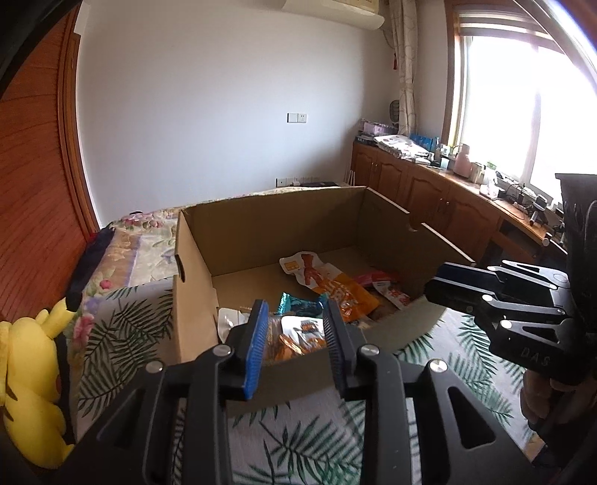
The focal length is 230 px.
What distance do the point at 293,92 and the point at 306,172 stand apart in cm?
77.8

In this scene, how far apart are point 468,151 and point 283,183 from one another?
161.7 centimetres

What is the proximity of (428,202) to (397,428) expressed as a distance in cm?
162.1

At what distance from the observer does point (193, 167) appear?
1.708m

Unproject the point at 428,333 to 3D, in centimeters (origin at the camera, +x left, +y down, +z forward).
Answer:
(-19.0, 12.4, 27.5)

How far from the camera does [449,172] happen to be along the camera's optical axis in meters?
1.302

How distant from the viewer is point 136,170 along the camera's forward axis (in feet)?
4.957

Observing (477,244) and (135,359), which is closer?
(135,359)

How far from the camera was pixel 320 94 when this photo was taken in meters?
1.680

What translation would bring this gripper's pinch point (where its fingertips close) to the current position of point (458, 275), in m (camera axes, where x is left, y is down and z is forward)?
(-0.129, -0.013, 0.018)

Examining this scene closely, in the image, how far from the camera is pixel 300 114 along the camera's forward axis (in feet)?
5.723

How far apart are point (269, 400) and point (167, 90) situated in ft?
6.503

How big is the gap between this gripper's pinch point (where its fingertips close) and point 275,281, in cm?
22.8

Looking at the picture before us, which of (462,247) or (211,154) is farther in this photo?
(211,154)

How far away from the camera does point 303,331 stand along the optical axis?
238 mm

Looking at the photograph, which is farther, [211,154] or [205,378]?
[211,154]

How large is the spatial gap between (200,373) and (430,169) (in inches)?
64.46

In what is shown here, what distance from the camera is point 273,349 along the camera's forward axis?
21.6cm

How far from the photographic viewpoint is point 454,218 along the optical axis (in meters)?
1.171

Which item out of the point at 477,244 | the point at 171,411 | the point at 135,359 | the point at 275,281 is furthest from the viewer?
the point at 477,244

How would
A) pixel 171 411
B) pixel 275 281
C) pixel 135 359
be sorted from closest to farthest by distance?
pixel 171 411
pixel 135 359
pixel 275 281

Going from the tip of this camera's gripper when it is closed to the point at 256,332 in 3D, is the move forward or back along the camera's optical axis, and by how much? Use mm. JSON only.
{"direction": "back", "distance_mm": 39}

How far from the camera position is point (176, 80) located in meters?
1.229

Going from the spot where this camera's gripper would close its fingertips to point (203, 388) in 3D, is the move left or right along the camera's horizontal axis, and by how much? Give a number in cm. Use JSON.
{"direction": "left", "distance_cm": 2.8}

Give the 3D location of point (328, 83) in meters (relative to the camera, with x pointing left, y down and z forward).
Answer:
(-0.281, -1.451, 1.631)

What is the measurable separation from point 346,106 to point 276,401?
2238 millimetres

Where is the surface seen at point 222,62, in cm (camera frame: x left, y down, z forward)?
(57.3, -144.0, 127.2)
